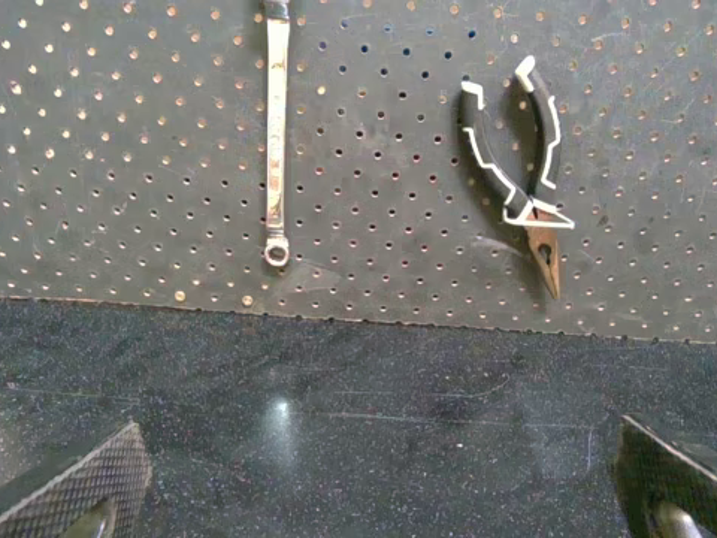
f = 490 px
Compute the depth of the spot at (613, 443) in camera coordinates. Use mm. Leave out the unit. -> 291
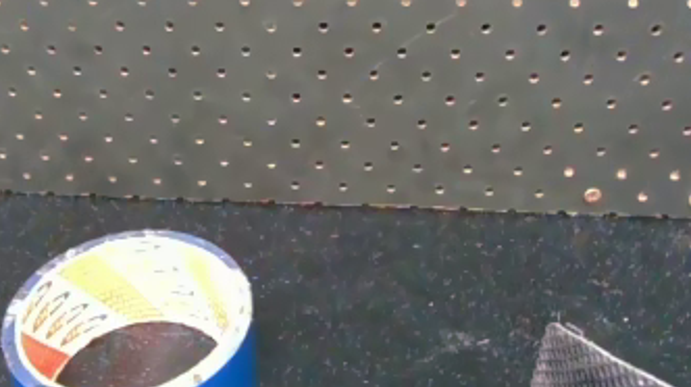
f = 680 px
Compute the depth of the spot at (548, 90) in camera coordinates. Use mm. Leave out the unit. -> 355
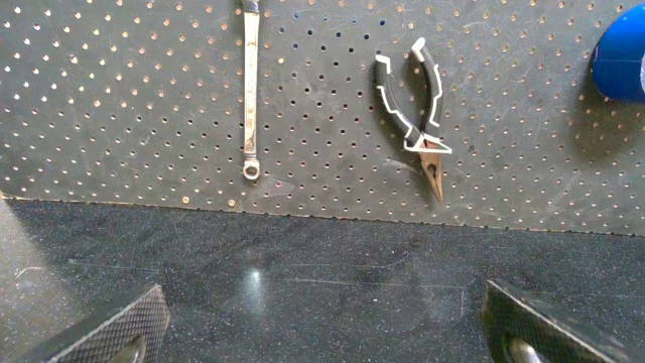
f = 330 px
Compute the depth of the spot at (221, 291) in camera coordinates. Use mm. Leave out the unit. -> 281
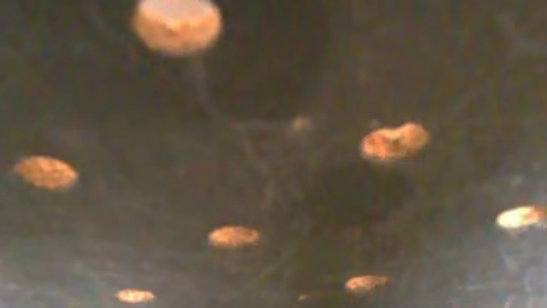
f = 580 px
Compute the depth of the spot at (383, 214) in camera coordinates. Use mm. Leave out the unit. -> 49
